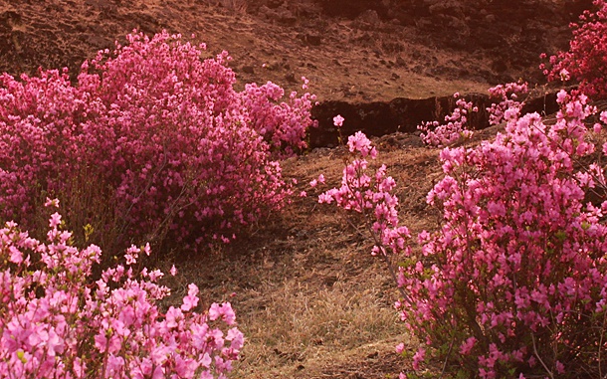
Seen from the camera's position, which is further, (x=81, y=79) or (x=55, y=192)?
(x=81, y=79)

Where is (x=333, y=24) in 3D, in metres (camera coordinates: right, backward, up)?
(0.57, -18.62, 3.14)

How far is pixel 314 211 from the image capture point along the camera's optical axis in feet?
29.5

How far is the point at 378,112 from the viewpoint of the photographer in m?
13.5

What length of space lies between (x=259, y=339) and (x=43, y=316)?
3.47m

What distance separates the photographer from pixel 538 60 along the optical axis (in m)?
17.5

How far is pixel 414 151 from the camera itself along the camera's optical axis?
1077 centimetres

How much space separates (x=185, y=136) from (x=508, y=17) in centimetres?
1200

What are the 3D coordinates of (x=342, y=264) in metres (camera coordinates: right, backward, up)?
(0.29, -7.36, -0.56)

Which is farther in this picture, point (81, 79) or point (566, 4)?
point (566, 4)

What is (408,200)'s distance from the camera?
8601 millimetres

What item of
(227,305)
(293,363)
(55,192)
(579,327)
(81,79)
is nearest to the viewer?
(227,305)

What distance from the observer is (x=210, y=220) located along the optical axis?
841 cm

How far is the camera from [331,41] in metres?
17.9

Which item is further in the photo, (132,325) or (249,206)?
(249,206)

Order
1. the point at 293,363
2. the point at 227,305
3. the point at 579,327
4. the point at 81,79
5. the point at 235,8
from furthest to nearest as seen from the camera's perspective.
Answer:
the point at 235,8
the point at 81,79
the point at 293,363
the point at 579,327
the point at 227,305

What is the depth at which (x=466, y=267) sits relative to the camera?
4.32 m

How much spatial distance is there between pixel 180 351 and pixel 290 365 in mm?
2864

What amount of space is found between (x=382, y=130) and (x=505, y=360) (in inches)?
366

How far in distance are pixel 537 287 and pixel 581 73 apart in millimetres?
9616

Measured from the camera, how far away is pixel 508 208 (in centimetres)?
424

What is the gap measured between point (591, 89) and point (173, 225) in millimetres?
6715

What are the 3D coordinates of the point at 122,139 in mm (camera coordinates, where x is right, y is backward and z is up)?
(-1547, -8288, 426)
